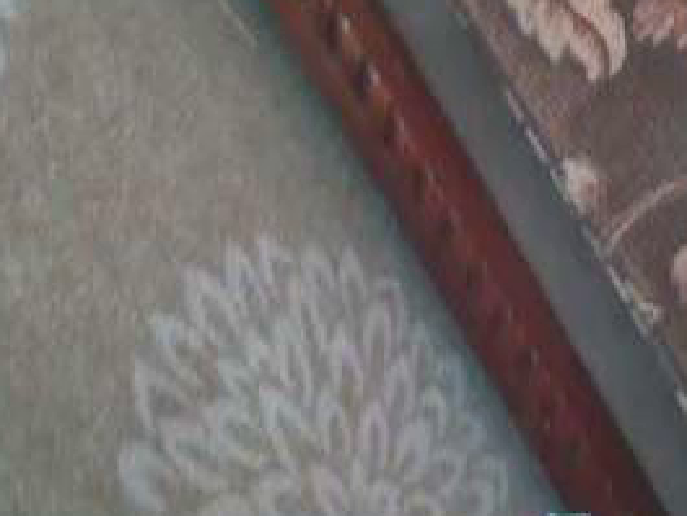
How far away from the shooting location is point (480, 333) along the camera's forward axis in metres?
0.76

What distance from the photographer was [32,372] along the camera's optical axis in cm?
59.8

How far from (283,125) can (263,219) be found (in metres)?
0.09

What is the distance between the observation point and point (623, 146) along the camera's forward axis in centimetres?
57.1

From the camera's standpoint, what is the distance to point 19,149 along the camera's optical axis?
65.2 cm

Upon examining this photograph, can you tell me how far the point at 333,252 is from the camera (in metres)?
0.82

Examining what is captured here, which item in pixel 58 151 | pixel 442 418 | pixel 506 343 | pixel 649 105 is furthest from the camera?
pixel 442 418

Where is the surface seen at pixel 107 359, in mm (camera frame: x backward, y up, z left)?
(-634, -55, 164)

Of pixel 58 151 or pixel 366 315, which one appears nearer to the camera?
pixel 58 151

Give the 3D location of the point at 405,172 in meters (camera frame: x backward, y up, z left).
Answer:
(-0.743, 0.056, -0.057)

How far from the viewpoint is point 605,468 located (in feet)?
2.46

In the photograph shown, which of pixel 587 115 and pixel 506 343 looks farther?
pixel 506 343

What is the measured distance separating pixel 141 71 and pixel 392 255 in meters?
0.27

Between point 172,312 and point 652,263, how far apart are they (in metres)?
0.37

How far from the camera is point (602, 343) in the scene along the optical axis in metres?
0.72

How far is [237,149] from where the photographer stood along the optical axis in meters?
0.79

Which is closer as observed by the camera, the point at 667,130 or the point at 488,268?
the point at 667,130

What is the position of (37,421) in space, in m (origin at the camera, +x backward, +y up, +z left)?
(-0.589, -0.081, 0.197)

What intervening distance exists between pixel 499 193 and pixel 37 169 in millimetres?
358

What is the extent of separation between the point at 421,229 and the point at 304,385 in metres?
0.14

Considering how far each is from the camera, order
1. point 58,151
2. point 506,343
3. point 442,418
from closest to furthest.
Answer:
1. point 58,151
2. point 506,343
3. point 442,418

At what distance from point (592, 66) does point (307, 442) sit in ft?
1.09

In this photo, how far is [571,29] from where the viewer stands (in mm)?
562
